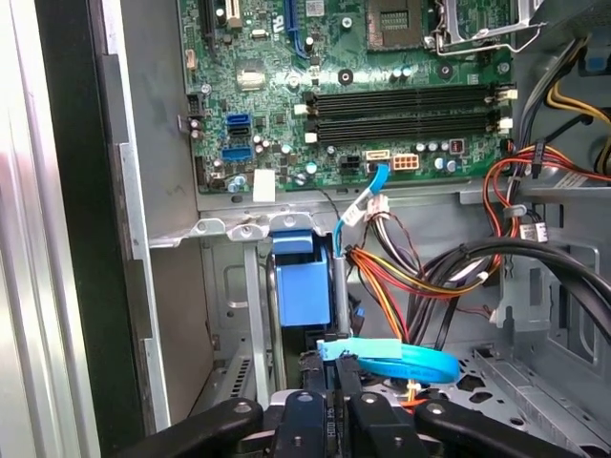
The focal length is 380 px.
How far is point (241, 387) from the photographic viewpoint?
25.9 cm

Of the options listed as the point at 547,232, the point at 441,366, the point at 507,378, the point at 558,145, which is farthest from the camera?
the point at 558,145

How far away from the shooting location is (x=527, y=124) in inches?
11.08

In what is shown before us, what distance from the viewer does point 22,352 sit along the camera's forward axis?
32.9cm

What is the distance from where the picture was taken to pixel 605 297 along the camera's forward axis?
194 millimetres

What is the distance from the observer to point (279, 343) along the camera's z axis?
6.58 inches

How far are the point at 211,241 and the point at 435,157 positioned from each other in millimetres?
193

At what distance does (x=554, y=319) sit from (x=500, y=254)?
0.364ft

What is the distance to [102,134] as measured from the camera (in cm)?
13.7

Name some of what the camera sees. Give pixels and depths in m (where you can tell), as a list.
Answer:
- blue data cable (410, 363)
- disk (298, 291): 0.160 m

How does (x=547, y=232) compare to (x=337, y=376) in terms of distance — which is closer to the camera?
(x=337, y=376)

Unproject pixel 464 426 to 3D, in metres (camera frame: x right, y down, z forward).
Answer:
(0.042, 0.051, 0.099)

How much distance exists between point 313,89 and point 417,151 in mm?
92

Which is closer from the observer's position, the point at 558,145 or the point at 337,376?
the point at 337,376

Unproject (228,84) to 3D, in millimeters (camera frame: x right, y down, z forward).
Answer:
(-59, -114, 287)

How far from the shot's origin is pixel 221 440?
9.7 cm

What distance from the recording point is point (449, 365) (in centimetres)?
16.7

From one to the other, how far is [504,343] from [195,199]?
287 mm
